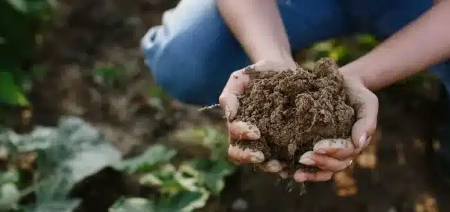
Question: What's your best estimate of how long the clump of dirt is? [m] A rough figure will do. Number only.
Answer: 0.13

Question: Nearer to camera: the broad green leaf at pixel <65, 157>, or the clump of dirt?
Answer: clump of dirt

